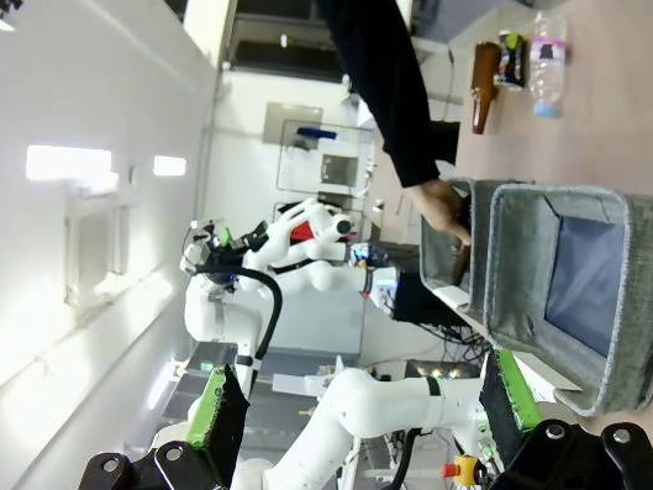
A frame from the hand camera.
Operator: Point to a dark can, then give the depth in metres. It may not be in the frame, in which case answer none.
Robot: (511, 58), 0.68m
